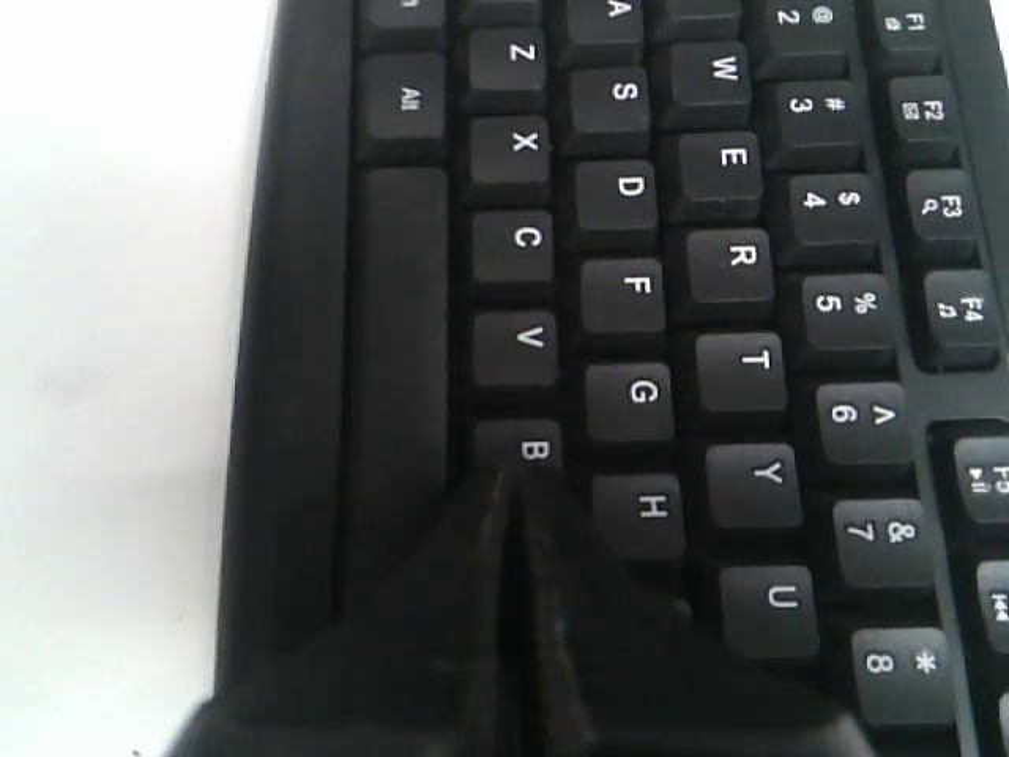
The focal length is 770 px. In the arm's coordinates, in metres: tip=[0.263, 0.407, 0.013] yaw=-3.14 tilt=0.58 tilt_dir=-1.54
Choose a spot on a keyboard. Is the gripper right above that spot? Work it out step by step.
Keyboard: at (656, 251)
Going straight down, the gripper lands at: (512, 563)
Error right in the picture ≈ 0.026 m
Error up in the picture ≈ 0.055 m
Picture right, in the arm's axes = (cos(yaw), sin(yaw)) = (cos(-3.14), sin(-3.14)) = (-1.000, -0.002)
Picture up, in the arm's axes = (-sin(yaw), cos(yaw)) = (0.002, -1.000)
Move = error right × picture right + error up × picture up = 0.026 × (-1.000, -0.002) + 0.055 × (0.002, -1.000) = (-0.026, -0.055) m
New position = tip + move = (0.263, 0.407) + (-0.026, -0.055) = (0.237, 0.352) m
Length of the move = √((-0.026)² + (-0.055)²) = 0.061 m
Lined up (within 0.02 m)? 0.061 ≥ 0.02, so no
